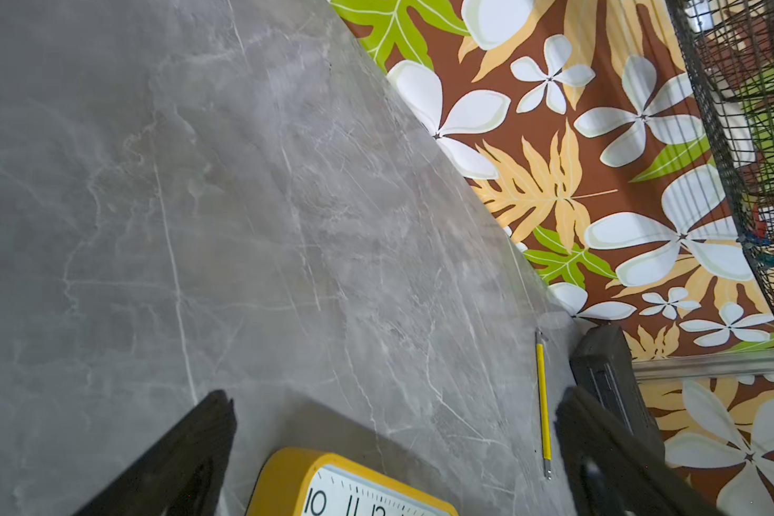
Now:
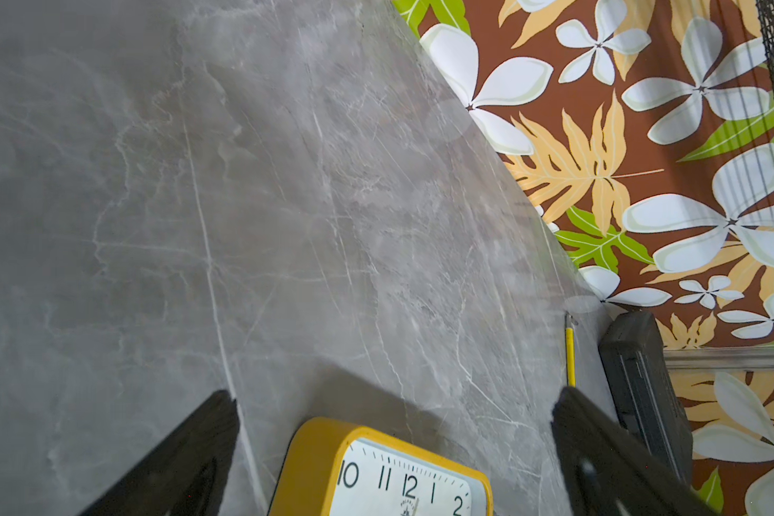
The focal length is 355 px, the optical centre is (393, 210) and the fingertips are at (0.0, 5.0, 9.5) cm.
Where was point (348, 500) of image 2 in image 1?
out of view
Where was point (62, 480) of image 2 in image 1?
out of view
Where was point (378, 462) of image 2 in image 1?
[346, 492]
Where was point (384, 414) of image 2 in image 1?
[353, 443]
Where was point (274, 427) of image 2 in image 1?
[243, 455]
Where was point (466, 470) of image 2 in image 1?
[435, 502]
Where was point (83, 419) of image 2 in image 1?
[50, 454]
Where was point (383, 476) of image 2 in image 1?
[350, 506]
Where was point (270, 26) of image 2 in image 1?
[240, 69]
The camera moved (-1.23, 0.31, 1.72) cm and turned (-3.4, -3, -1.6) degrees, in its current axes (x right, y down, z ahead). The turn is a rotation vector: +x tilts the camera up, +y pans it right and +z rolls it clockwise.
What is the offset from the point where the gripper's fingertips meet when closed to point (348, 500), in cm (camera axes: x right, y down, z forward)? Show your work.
Same point in image 1: out of view, so can't triangulate
Depth ≈ 18.4 cm
Right of the camera ≈ -2.4 cm
Down from the camera ≈ 14.1 cm
From the fingertips = (right, down, depth) - fingertips = (-2.4, 14.1, 18.4) - (0.0, 5.0, 9.5) = (-2.4, 9.1, 8.9) cm
Between the fingers? no
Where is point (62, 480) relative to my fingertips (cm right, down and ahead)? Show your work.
Same point in image 1: out of view, so can't triangulate
Depth ≈ 13.4 cm
Right of the camera ≈ -12.5 cm
Down from the camera ≈ 9.6 cm
From the fingertips = (right, down, depth) - fingertips = (-12.5, 9.6, 13.4) - (0.0, 5.0, 9.5) = (-12.5, 4.6, 3.9) cm
Between the fingers? no
